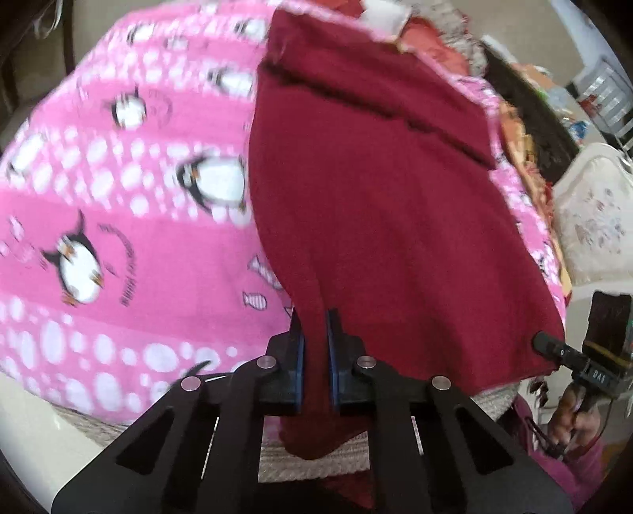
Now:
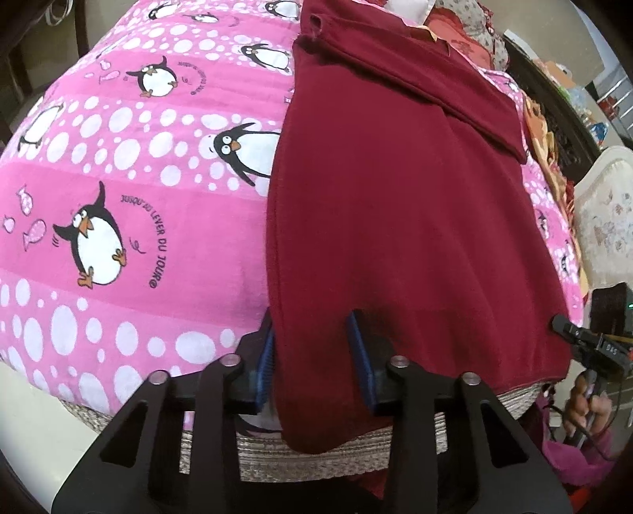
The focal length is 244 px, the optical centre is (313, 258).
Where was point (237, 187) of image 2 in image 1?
[196, 215]
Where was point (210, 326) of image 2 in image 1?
[172, 339]
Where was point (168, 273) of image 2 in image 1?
[138, 293]
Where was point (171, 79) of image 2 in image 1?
[141, 109]
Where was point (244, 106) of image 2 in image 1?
[206, 134]
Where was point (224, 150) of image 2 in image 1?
[185, 180]
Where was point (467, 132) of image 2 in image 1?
[431, 143]
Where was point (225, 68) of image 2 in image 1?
[191, 96]
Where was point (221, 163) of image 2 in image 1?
[182, 193]
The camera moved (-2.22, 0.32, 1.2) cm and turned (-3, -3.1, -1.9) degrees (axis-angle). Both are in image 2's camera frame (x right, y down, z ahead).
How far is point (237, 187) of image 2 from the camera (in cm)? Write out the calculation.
Match in image 1: (196, 215)
Lens distortion: too large to triangulate
Estimated depth ≈ 13.1 cm
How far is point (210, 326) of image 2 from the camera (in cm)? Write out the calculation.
Match in image 1: (172, 339)
Lens distortion: too large to triangulate
Estimated depth ≈ 10.6 cm
